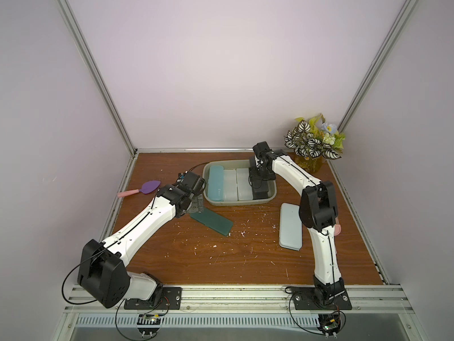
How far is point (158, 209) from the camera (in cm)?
52.6
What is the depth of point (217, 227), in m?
0.91
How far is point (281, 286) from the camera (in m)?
0.80
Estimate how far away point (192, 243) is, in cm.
88.8
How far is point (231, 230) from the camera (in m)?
0.92
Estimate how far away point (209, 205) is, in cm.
98.8
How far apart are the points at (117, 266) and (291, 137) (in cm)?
84.3
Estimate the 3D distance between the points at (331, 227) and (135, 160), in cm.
105.9
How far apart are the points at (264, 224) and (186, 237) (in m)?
0.36
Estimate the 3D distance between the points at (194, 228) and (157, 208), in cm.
44.2
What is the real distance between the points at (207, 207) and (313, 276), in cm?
50.4
